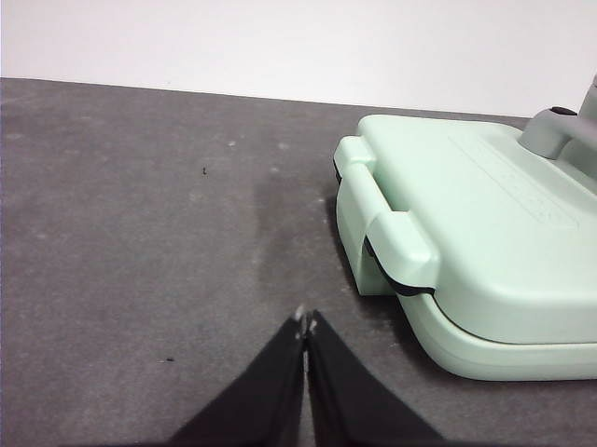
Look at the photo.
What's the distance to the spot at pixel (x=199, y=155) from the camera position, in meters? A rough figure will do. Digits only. 0.49
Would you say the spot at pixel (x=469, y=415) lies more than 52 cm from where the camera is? no
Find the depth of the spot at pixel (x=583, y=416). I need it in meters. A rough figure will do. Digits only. 0.25
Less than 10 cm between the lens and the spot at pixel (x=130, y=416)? no
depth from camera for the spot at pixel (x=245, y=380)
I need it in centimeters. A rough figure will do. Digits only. 8
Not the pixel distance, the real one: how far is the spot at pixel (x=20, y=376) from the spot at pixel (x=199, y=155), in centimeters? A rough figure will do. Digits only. 31
